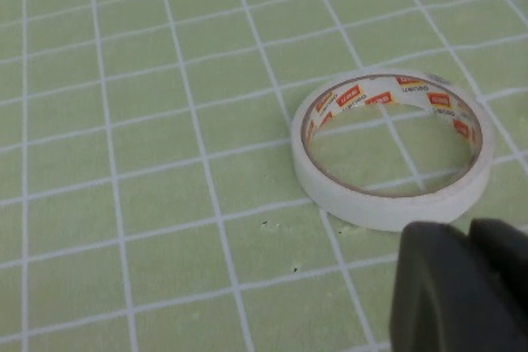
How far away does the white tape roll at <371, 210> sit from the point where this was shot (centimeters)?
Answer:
Roughly 37.7 centimeters from the viewpoint.
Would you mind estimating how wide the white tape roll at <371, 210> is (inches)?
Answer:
3.7 inches, roughly.
